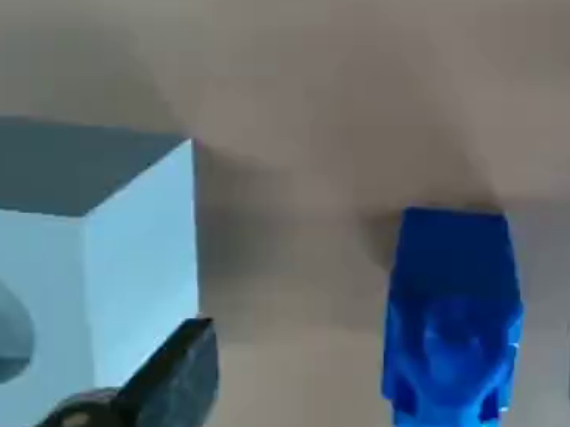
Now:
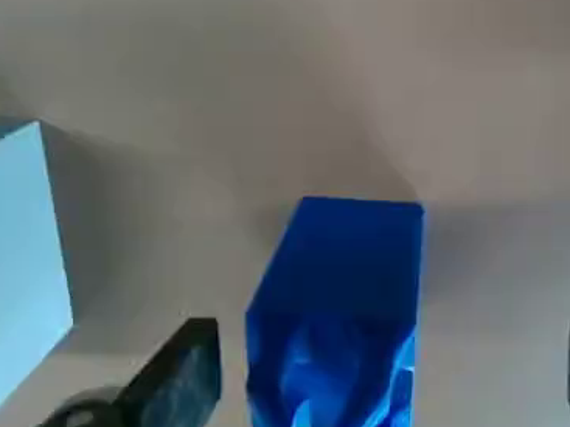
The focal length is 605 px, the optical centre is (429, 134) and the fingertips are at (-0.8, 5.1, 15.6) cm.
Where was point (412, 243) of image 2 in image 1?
[507, 240]
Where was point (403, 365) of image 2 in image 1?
[511, 340]
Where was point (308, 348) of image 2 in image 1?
[439, 321]
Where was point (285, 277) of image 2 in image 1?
[412, 267]
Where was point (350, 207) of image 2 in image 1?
[447, 218]
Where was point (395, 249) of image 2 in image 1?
[491, 248]
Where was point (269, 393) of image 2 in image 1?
[413, 356]
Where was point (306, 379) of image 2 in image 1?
[439, 347]
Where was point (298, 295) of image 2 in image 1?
[429, 280]
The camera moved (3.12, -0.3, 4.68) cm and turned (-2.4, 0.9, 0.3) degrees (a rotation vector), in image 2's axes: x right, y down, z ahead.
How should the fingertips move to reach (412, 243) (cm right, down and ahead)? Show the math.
In image 1: (507, 240)
Lens distortion: small
Without the rotation = (507, 240) rotated by (2.4, -0.9, -0.3) degrees = (497, 213)
Parallax in x = 497 - 412 = 85 px
Pixels from centre = 497 - 429 = 68 px
Depth = (focal length * move right - pixels from centre * move ahead) / parallax = (605 * 3.12 - 68 * 4.68) / 85 = (1887.6 - 318.24) / 85 = 1569.36 / 85 = 18.5 cm
Right of the camera = (x - centre x) * depth / focal length = (412 - 429) * 18.5 / 605 = -0.5 cm
Down from the camera = (y - centre y) * depth / focal length = (243 - 134) * 18.5 / 605 = 3.3 cm
From the fingertips = (right, down, depth) - fingertips = (-0.5, 3.3, 18.5) - (-0.8, 5.1, 15.6) = (0.3, -1.8, 2.9) cm
Between the fingers? no
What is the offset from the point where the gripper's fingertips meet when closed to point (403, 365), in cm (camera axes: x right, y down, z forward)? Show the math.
In image 1: (511, 340)
Lens distortion: small
Without the rotation = (511, 340) rotated by (2.4, -0.9, -0.3) degrees = (501, 311)
Parallax in x = 501 - 403 = 98 px
Pixels from centre = 501 - 429 = 72 px
Depth = (focal length * move right - pixels from centre * move ahead) / parallax = (605 * 3.12 - 72 * 4.68) / 98 = (1887.6 - 336.96) / 98 = 1550.64 / 98 = 15.8 cm
Right of the camera = (x - centre x) * depth / focal length = (403 - 429) * 15.8 / 605 = -0.7 cm
Down from the camera = (y - centre y) * depth / focal length = (365 - 134) * 15.8 / 605 = 6.0 cm
From the fingertips = (right, down, depth) - fingertips = (-0.7, 6.0, 15.8) - (-0.8, 5.1, 15.6) = (0.1, 0.9, 0.2) cm
Between the fingers? maybe
